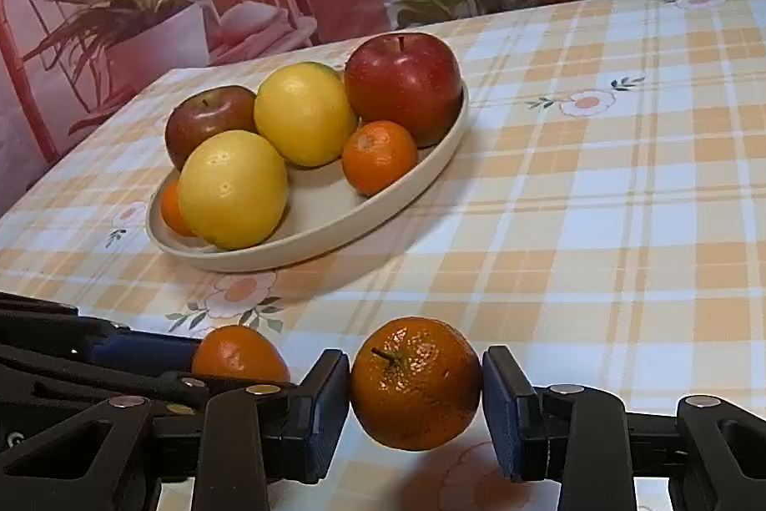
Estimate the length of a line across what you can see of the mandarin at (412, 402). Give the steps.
Real size ≈ 3.1 cm
Endpoints: (407, 451), (423, 318)
Size in the image = √((423 - 407)² + (451 - 318)²) = 134 px
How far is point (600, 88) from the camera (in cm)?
34.1
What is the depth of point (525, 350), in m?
0.21
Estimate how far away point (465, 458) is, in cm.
18.1
